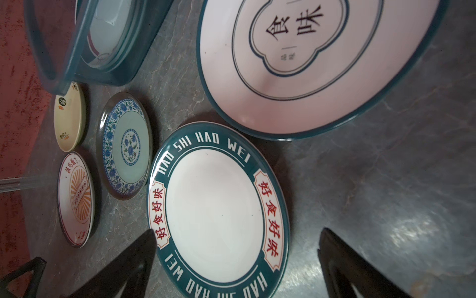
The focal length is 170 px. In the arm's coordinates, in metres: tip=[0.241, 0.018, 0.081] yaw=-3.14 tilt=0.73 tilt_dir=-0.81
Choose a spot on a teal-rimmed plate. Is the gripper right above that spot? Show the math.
Teal-rimmed plate: at (219, 206)
Going straight down, the gripper lands at: (268, 209)
Gap right in the image ≈ -0.059 m
Gap up in the image ≈ -0.008 m
Image right, in the arm's axes = (cos(yaw), sin(yaw)) = (cos(-3.14), sin(-3.14)) = (-1.000, -0.002)
Image up, in the arm's axes = (-sin(yaw), cos(yaw)) = (0.002, -1.000)
Move = gap right · image right + gap up · image up = -0.059 · (-1.000, -0.002) + (-0.008) · (0.002, -1.000) = (0.059, 0.008) m
Target = tip + move = (0.241, 0.018) + (0.059, 0.008) = (0.300, 0.026) m
Distance to move = √(0.059² + 0.008²) = 0.060 m
Lined up (within 0.02 m)? 0.060 ≥ 0.02, so no
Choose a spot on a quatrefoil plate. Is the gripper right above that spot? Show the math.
Quatrefoil plate: at (309, 51)
Going straight down, the gripper lands at: (268, 209)
Gap right in the image ≈ 0.034 m
Gap up in the image ≈ 0.122 m
Image right, in the arm's axes = (cos(yaw), sin(yaw)) = (cos(-3.14), sin(-3.14)) = (-1.000, -0.002)
Image up, in the arm's axes = (-sin(yaw), cos(yaw)) = (0.002, -1.000)
Move = gap right · image right + gap up · image up = 0.034 · (-1.000, -0.002) + 0.122 · (0.002, -1.000) = (-0.034, -0.122) m
Target = tip + move = (0.241, 0.018) + (-0.034, -0.122) = (0.207, -0.104) m
Distance to move = √((-0.034)² + (-0.122)²) = 0.127 m
Lined up (within 0.02 m)? 0.127 ≥ 0.02, so no
